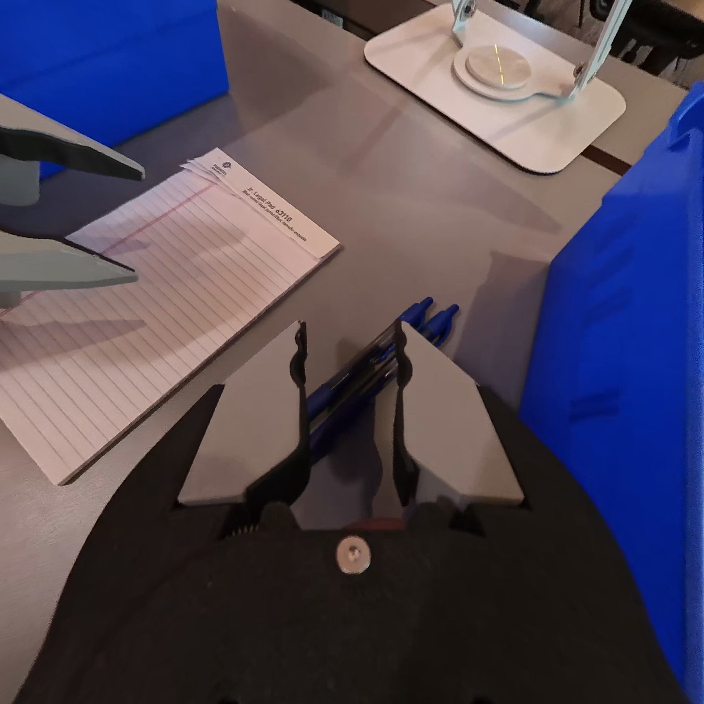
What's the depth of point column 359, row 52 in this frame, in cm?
Somewhere near 29.2 centimetres.
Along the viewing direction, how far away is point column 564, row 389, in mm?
Its depth is about 135 millimetres.
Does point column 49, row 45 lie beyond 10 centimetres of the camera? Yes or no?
yes
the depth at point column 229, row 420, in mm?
Close to 80 millimetres.
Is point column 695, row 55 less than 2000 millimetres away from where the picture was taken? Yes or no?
yes
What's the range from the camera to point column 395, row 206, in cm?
Approximately 22.5 centimetres.
